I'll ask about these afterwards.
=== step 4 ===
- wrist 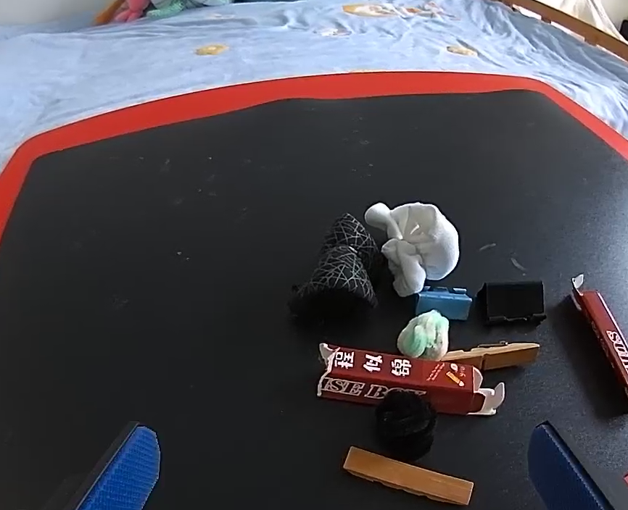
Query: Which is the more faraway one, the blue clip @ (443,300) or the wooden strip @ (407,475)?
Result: the blue clip
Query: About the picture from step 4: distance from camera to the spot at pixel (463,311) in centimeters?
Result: I'd estimate 24.6 cm.
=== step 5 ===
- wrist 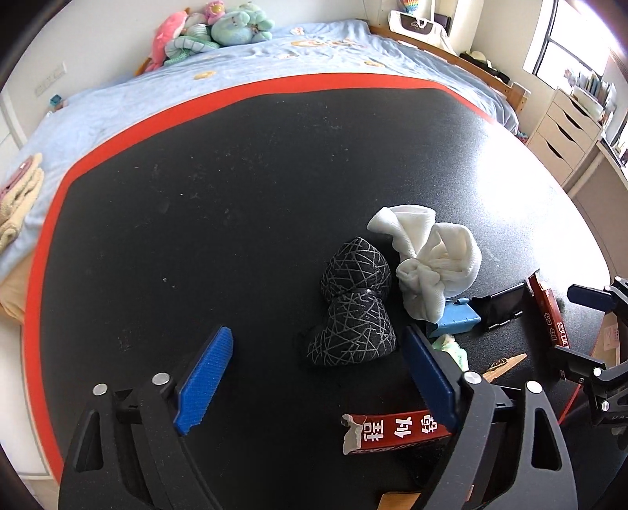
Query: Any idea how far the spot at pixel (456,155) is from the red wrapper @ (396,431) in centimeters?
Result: Close to 25.5 cm.
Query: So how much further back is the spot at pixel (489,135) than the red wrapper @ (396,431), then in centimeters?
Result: Approximately 16.4 cm.
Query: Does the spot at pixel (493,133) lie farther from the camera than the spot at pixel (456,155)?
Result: yes
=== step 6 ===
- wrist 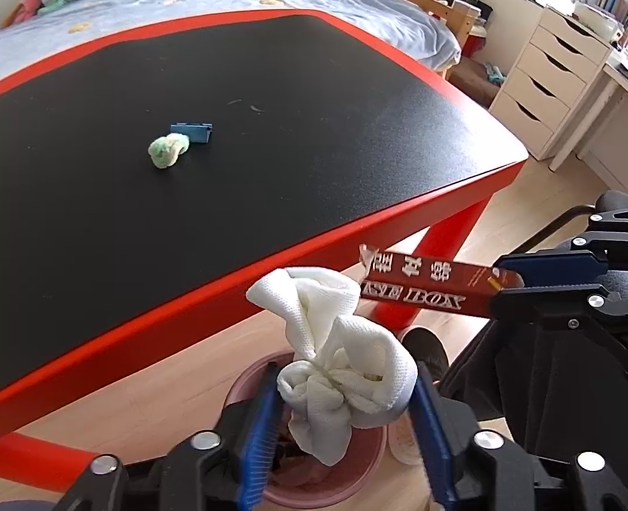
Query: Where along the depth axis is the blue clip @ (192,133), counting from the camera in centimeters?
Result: 26.1 cm.
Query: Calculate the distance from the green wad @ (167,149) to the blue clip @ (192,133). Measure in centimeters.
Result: ~3.4 cm
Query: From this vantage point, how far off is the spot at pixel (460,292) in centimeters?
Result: Somewhere near 14.7 cm.
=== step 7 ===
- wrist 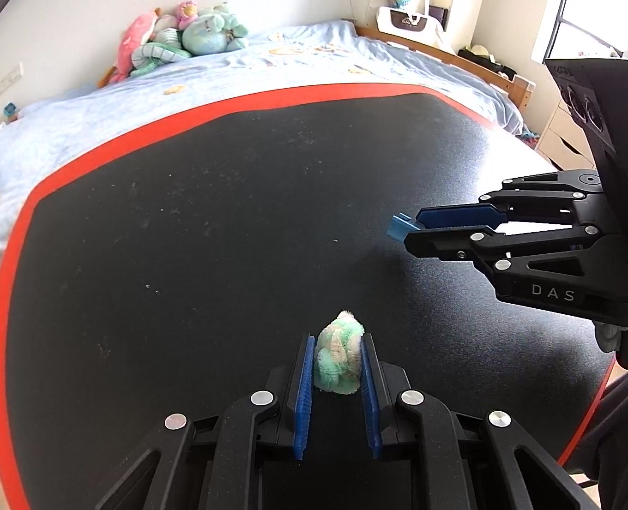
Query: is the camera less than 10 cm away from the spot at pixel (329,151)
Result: no
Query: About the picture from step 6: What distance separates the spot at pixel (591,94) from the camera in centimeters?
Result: I'd say 101.2 cm.
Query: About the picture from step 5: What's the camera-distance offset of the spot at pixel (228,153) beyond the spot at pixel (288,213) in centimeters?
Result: by 3.0 cm
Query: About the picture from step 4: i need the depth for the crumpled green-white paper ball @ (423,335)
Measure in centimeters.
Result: Somewhere near 21.9 cm.
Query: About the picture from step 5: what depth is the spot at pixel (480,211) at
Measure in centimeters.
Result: It's 17.0 cm away.
